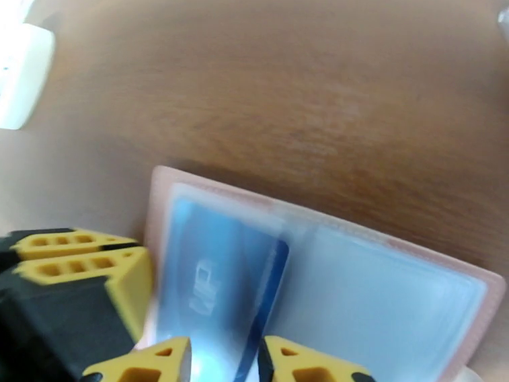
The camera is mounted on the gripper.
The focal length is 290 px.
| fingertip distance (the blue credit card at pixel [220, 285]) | 0.031 m |
